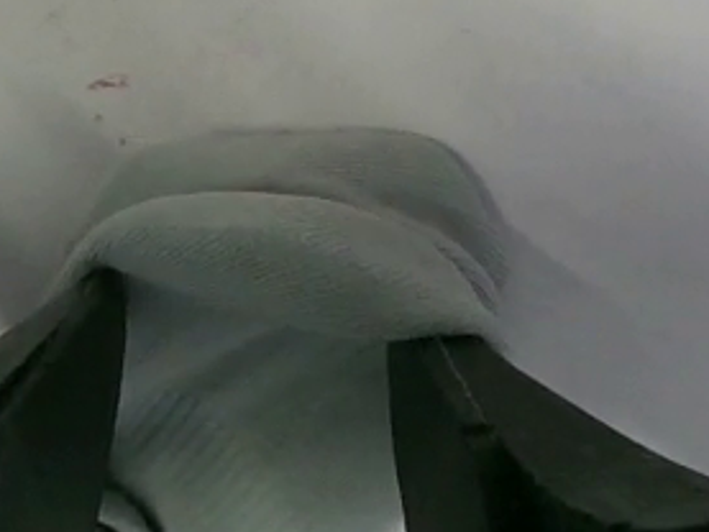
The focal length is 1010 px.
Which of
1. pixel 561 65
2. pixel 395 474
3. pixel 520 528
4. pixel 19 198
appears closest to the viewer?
pixel 520 528

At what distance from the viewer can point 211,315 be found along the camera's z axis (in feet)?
0.506

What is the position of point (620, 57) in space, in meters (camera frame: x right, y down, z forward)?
(0.030, -0.024, 0.115)

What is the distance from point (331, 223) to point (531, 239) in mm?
27

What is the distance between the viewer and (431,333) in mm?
122

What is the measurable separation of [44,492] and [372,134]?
2.48 inches

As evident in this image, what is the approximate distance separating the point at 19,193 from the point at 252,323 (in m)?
0.062

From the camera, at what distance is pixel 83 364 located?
4.82 inches

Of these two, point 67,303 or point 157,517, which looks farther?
point 157,517

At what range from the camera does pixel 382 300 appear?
0.132 meters

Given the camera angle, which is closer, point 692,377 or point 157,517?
point 692,377

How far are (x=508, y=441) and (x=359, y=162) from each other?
2.32 inches

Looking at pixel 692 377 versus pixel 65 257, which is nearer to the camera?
pixel 692 377

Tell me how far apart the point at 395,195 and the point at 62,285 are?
56 mm

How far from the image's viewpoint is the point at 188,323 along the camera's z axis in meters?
0.157

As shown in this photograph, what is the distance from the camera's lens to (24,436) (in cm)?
9.8

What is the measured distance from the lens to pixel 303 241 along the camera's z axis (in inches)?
5.21

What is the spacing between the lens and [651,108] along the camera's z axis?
11.7cm

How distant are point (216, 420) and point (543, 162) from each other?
72 millimetres

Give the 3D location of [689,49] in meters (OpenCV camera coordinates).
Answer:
(0.037, -0.024, 0.111)

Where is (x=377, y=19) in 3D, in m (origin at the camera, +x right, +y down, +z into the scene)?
(0.003, -0.032, 0.127)

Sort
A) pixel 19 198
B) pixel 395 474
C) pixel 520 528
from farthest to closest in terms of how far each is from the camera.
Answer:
pixel 19 198, pixel 395 474, pixel 520 528

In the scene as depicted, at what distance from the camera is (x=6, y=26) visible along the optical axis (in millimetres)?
160
